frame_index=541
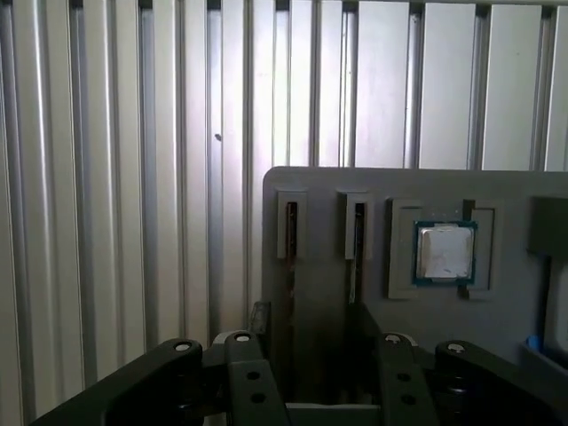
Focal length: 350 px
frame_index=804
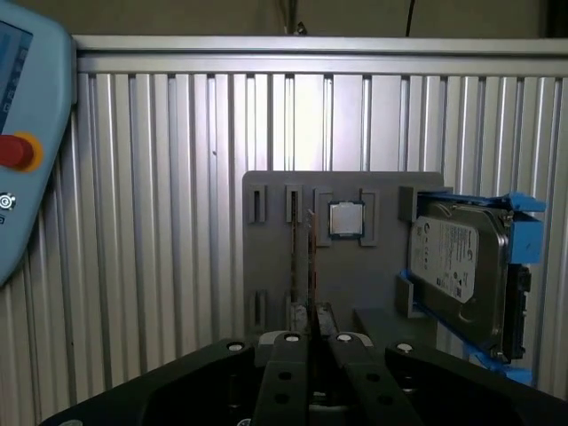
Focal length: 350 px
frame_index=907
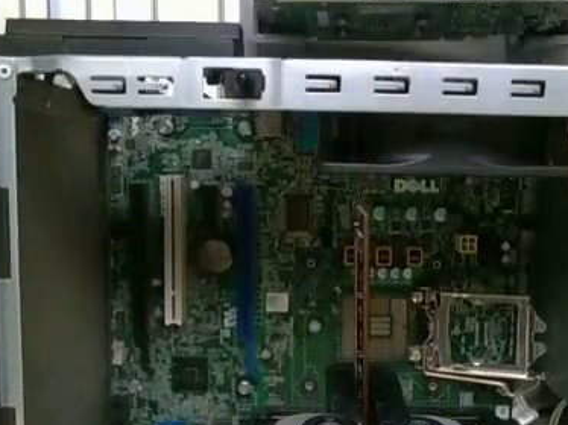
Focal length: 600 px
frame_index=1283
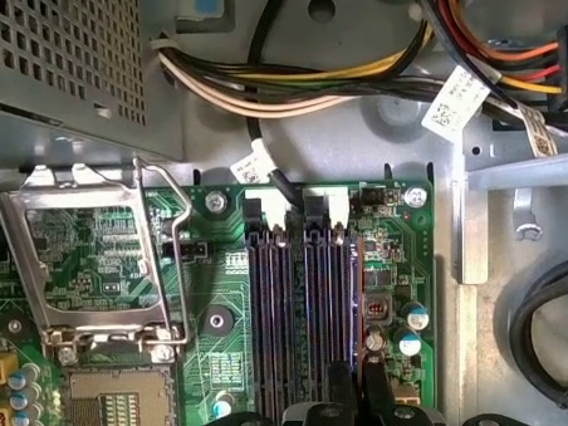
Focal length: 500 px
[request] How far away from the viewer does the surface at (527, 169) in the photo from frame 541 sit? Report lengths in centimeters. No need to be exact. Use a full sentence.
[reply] The distance between the lens and the surface at (527, 169) in the photo from frame 541 is 21 cm.
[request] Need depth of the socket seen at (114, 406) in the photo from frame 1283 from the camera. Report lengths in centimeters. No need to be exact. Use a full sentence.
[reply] The scene depth at the socket seen at (114, 406) in the photo from frame 1283 is 19 cm.
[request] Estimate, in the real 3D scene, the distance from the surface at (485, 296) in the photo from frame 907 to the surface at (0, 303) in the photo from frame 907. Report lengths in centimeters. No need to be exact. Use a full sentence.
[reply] Taking depth into account, the surface at (485, 296) in the photo from frame 907 and the surface at (0, 303) in the photo from frame 907 are 26 cm apart.
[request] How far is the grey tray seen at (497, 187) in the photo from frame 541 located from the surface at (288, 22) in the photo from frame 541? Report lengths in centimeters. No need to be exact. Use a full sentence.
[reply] The distance of the grey tray seen at (497, 187) in the photo from frame 541 from the surface at (288, 22) in the photo from frame 541 is about 16 cm.
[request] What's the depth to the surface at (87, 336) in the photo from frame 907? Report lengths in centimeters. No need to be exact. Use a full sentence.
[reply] From where the picture was taken, the surface at (87, 336) in the photo from frame 907 is about 34 cm away.
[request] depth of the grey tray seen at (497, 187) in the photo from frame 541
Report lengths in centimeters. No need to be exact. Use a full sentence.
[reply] Seen from the camera, the grey tray seen at (497, 187) in the photo from frame 541 lies at a depth of 21 cm.
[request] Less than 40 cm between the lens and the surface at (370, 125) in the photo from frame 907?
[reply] Yes.
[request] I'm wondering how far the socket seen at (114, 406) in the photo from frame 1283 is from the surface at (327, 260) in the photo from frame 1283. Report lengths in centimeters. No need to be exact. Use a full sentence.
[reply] A string stretched from the surface at (327, 260) in the photo from frame 1283 to the socket seen at (114, 406) in the photo from frame 1283 would measure 10 cm.
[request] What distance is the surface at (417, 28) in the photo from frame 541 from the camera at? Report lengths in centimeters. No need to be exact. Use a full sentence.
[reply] In camera coordinates, the surface at (417, 28) in the photo from frame 541 has a depth of 21 cm.
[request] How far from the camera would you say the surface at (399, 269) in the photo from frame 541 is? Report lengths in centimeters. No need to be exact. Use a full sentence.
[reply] The surface at (399, 269) in the photo from frame 541 lies at roughly 20 cm from the camera.
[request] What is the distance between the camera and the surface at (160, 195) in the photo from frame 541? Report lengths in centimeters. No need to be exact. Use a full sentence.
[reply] In camera coordinates, the surface at (160, 195) in the photo from frame 541 has a depth of 21 cm.
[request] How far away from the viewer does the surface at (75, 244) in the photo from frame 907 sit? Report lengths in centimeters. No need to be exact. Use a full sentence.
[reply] The z-distance from the camera to the surface at (75, 244) in the photo from frame 907 is 32 cm.
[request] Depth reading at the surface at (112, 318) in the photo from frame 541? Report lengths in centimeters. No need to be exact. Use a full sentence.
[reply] The surface at (112, 318) in the photo from frame 541 lies at roughly 22 cm from the camera.
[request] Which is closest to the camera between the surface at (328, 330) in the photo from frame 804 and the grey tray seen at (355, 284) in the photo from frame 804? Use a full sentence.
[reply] Between the surface at (328, 330) in the photo from frame 804 and the grey tray seen at (355, 284) in the photo from frame 804, the lens is nearest to the surface at (328, 330) in the photo from frame 804.
